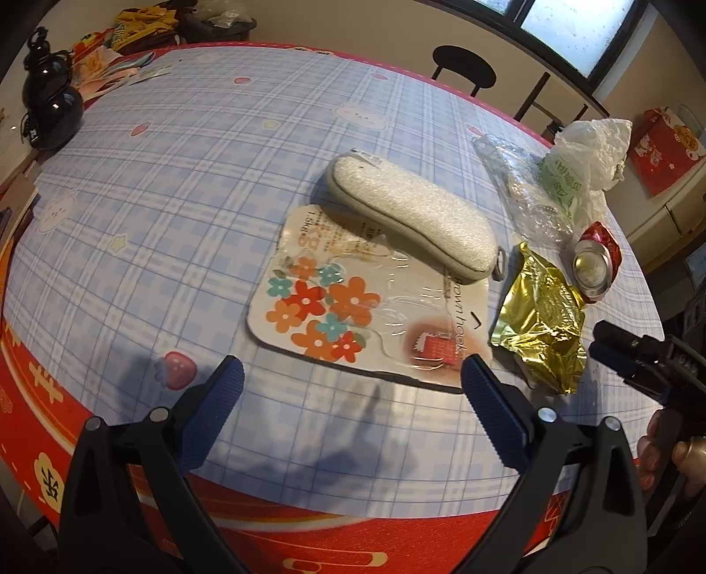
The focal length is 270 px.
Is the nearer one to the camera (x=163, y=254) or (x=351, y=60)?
(x=163, y=254)

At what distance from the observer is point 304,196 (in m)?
0.21

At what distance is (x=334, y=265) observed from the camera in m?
0.18

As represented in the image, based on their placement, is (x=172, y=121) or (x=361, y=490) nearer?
(x=361, y=490)

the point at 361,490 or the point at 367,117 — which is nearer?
the point at 361,490

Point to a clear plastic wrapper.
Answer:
[519, 190]

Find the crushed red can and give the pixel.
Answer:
(596, 263)

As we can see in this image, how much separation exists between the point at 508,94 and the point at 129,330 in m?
1.62

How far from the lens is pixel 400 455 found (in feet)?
0.46

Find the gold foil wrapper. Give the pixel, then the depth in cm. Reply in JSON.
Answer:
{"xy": [541, 316], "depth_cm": 19.0}

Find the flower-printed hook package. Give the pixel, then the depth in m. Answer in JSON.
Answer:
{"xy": [366, 309], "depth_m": 0.170}

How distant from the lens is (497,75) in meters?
0.90

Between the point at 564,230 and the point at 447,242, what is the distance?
8.08 inches

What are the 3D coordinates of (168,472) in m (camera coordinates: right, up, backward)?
(-0.044, -0.045, -0.041)

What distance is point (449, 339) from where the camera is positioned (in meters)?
0.17

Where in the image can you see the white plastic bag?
(583,159)

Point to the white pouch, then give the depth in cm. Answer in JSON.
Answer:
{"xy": [411, 223], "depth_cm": 18.5}

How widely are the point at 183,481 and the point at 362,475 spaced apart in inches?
4.83

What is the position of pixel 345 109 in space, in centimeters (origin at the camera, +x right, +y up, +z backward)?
(-0.9, 21.3, -28.6)

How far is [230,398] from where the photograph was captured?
0.303 ft

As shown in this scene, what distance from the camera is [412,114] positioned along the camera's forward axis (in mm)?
316

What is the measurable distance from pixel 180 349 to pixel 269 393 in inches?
2.48

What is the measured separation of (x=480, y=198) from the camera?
10.35 inches
